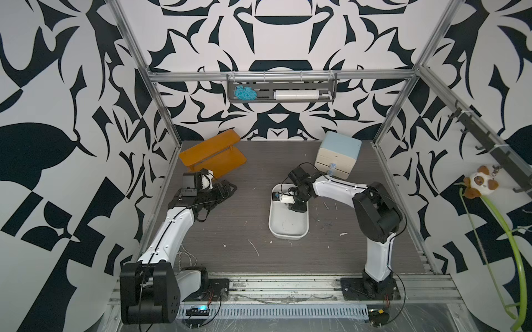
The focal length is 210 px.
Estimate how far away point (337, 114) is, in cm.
113.2
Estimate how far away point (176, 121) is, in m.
1.144
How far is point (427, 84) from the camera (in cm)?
85.0
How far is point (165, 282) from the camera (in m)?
0.397
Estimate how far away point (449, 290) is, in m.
0.763
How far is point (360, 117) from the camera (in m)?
1.144
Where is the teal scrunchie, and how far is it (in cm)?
(245, 93), 91.9 cm
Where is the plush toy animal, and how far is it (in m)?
(480, 183), 0.611 m
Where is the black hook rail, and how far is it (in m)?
(508, 165), 0.552 m
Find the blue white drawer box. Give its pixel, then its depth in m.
(337, 155), 0.968 m
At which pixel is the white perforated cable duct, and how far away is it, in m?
(221, 312), 0.711 m
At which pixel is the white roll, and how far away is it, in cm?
(279, 94), 91.6 cm
